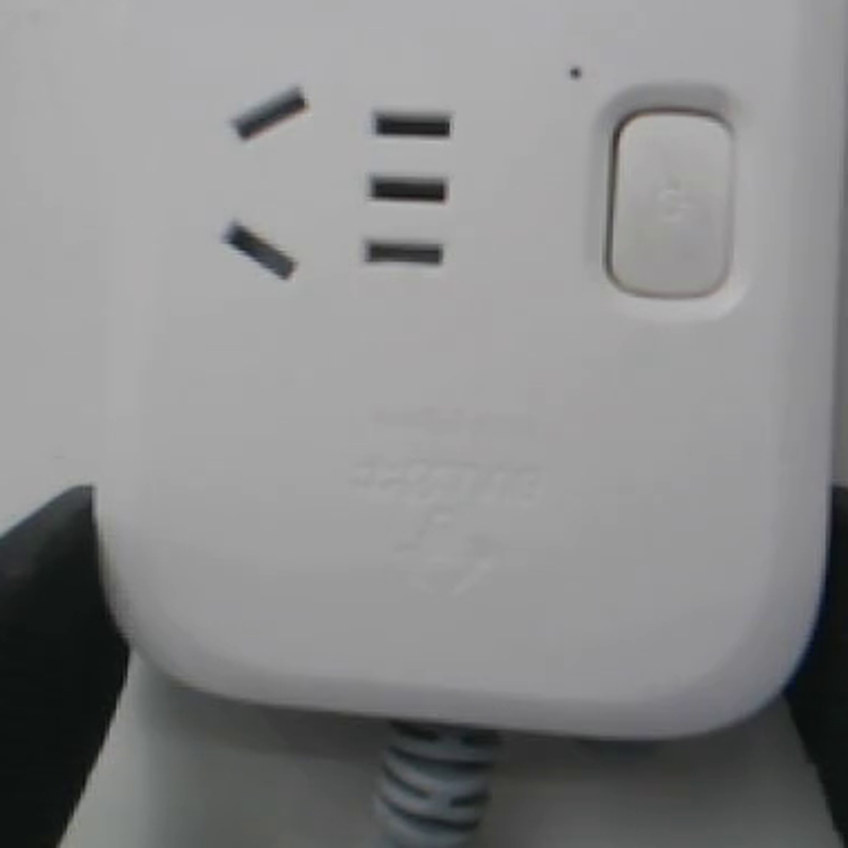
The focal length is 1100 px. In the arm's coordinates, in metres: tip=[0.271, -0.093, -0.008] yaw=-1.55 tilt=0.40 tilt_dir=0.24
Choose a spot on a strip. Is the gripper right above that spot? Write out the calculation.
Strip: pixel (457, 392)
Where the gripper would land: (467, 613)
Gap right in the picture ≈ 0.000 m
Gap up in the picture ≈ 0.024 m
Picture right, in the arm's axes = (cos(yaw), sin(yaw)) = (cos(-1.55), sin(-1.55)) = (0.021, -1.000)
Picture up, in the arm's axes = (-sin(yaw), cos(yaw)) = (1.000, 0.021)
Move = gap right * picture right + gap up * picture up = 0.000 * (0.021, -1.000) + 0.024 * (1.000, 0.021) = (0.024, 0.001) m
Goal = tip + move = (0.271, -0.093) + (0.024, 0.001) = (0.295, -0.092) m
Distance to move = sqrt(0.024^2 + 0.001^2) = 0.024 m
Lined up (within 0.02 m)? 0.024 >= 0.02, so no
